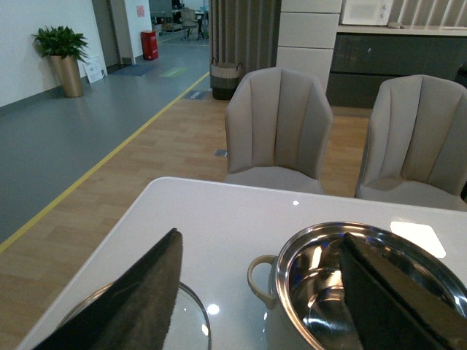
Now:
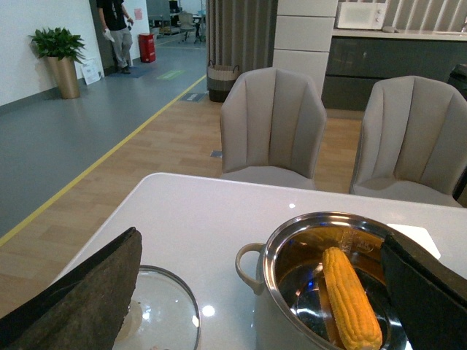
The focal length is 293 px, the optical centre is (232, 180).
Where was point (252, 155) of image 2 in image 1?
[258, 156]
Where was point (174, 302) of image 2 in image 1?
[183, 311]
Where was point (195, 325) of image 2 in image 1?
[206, 335]
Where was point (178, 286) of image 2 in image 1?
[185, 294]
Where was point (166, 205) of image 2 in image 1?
[173, 211]
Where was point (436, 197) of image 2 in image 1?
[444, 197]
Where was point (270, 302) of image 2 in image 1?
[283, 318]
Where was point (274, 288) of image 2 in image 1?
[287, 304]
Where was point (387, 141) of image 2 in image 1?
[394, 141]
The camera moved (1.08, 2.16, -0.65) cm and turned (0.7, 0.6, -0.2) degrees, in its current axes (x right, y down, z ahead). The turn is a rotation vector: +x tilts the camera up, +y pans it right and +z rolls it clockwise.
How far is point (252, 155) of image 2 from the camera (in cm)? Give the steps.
Match in image 1: (258, 156)
Lens distortion: small
Without the rotation = (258, 156) rotated by (-0.7, -0.6, 0.2) degrees = (255, 160)
Shift in y = 160 − 155 = 5 px, too small to triangulate
Depth ≈ 149.1 cm
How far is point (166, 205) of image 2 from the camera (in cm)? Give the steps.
Match in image 1: (173, 211)
Lens distortion: small
Without the rotation = (173, 211) rotated by (-0.7, -0.6, 0.2) degrees = (170, 214)
Shift in y = 214 − 205 = 9 px, too small to triangulate
Depth ≈ 72.2 cm
